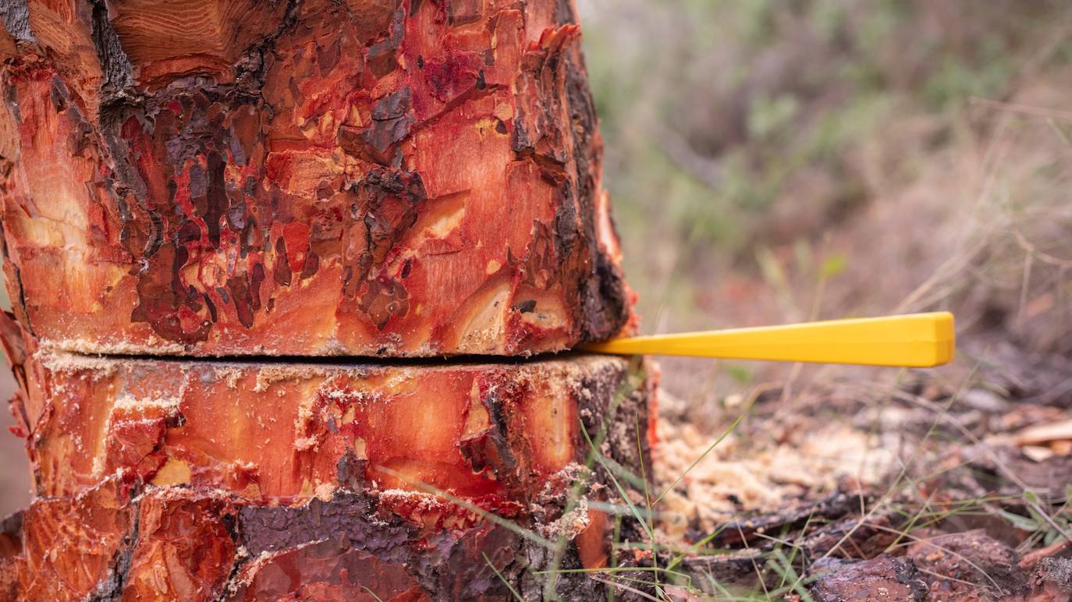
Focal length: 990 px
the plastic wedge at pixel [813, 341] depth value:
44.9 cm
